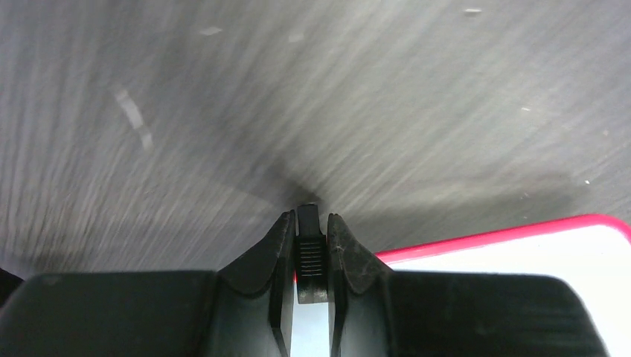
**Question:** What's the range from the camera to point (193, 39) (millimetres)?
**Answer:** around 91 mm

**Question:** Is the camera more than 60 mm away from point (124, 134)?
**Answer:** yep

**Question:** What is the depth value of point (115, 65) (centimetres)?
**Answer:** around 9.4 cm

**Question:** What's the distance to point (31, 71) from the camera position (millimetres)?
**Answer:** around 92 mm

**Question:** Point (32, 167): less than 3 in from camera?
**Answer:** nope

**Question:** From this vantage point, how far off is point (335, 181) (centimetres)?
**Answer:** around 14.2 cm

